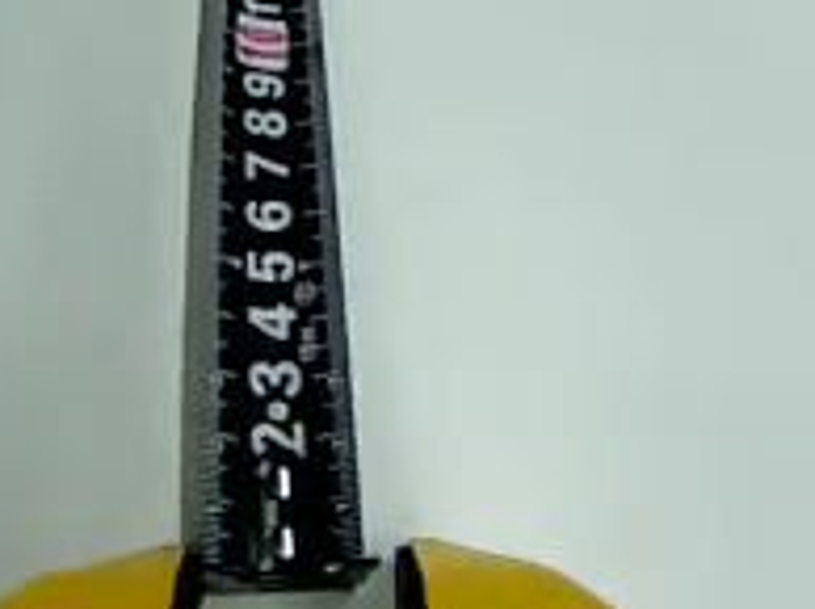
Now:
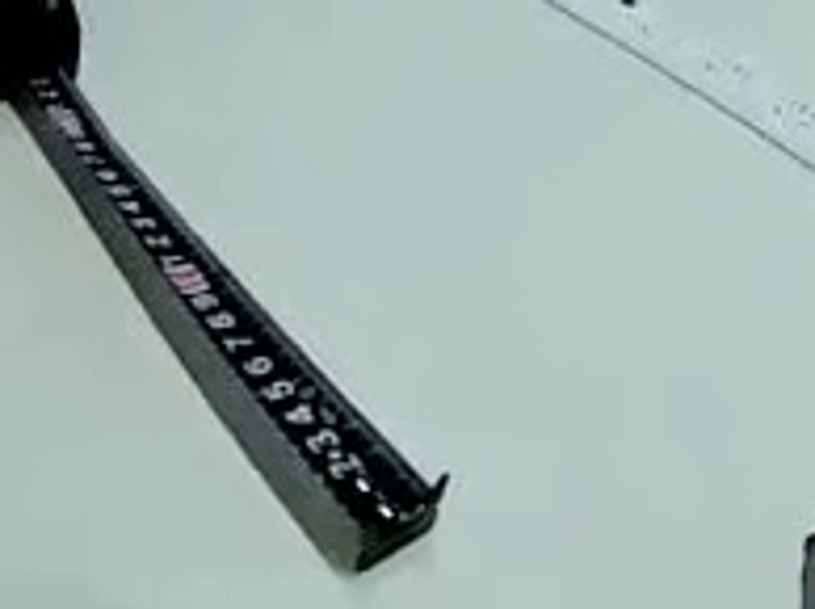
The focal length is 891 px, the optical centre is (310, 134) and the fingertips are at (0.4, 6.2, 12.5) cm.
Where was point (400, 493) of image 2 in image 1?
[323, 527]
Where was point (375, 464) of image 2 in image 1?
[319, 460]
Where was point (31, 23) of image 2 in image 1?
out of view
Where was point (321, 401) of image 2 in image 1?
[315, 313]
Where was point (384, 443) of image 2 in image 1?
[346, 433]
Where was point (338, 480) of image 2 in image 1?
[252, 455]
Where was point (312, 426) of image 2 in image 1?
[278, 348]
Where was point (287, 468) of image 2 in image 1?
[202, 386]
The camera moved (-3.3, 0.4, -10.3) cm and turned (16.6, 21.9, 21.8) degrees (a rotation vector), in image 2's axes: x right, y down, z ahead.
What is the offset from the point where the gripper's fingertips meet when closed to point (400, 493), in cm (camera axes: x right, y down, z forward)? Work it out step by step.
Same point in image 1: (323, 527)
Lens distortion: large, but it mostly cancels out here
Corrected for the turn = (323, 527) rotated by (-16.6, -21.9, -21.8) degrees = (187, 942)
Shift in y = 942 - 493 = 449 px
Pixels from centre = 942 - 134 = 808 px
Depth = (focal length × move down - pixels from centre × move ahead) / shift = (891 × 0.4 - 808 × (-10.3)) / 449 = (356.4 - (-8322.4)) / 449 = 8678.8 / 449 = 19.3 cm
Right of the camera ≈ 2.1 cm
Down from the camera ≈ 8.3 cm
From the fingertips = (right, down, depth) - fingertips = (2.1, 8.3, 19.3) - (0.4, 6.2, 12.5) = (1.7, 2.1, 6.8) cm
Would the fingertips close on that exact spot? no
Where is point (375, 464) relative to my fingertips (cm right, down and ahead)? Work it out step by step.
Same point in image 1: (319, 460)
Lens distortion: large, but it mostly cancels out here
Corrected for the turn = (319, 460) rotated by (-16.6, -21.9, -21.8) degrees = (151, 857)
Shift in y = 857 - 464 = 393 px
Pixels from centre = 857 - 134 = 723 px
Depth = (focal length × move down - pixels from centre × move ahead) / shift = (891 × 0.4 - 723 × (-10.3)) / 393 = (356.4 - (-7446.9)) / 393 = 7803.3 / 393 = 19.9 cm
Right of the camera ≈ 1.5 cm
Down from the camera ≈ 7.8 cm
From the fingertips = (right, down, depth) - fingertips = (1.5, 7.8, 19.9) - (0.4, 6.2, 12.5) = (1.1, 1.6, 7.4) cm
Would the fingertips close on that exact spot? no
